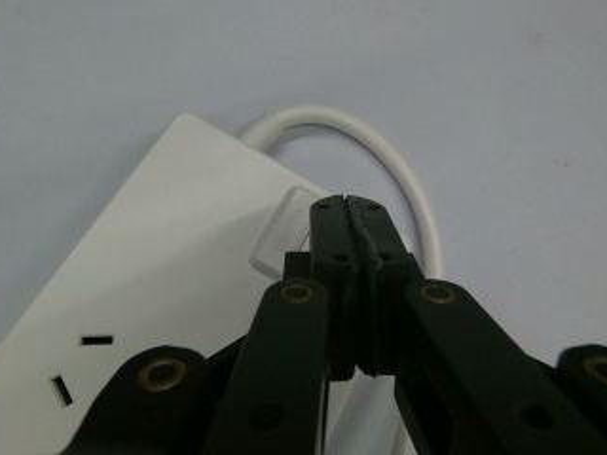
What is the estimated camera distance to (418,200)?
0.514ft

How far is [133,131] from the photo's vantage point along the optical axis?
0.503 feet

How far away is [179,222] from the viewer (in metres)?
0.12

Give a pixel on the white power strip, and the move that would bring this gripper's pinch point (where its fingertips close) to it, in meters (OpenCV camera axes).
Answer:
(150,275), offset (-0.056, 0.011, 0.004)

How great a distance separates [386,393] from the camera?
0.14 m

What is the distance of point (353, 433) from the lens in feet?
0.45

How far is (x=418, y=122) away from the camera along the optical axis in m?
0.17

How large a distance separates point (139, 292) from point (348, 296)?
63mm

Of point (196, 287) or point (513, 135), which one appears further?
point (513, 135)

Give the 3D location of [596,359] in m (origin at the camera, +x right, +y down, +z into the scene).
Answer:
(0.044, 0.020, 0.060)

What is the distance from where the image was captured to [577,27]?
0.21m

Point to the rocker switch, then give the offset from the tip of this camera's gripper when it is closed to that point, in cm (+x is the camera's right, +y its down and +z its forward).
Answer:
(287, 232), offset (-1.8, -0.1, 1.2)

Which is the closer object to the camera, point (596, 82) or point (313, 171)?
point (313, 171)

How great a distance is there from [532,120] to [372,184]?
0.289 ft

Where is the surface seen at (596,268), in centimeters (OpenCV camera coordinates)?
(12.4, 1.7, 16.9)

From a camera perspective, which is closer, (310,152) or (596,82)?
(310,152)

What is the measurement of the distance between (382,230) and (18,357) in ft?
0.31

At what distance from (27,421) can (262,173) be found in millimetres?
89

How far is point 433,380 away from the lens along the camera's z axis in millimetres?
64
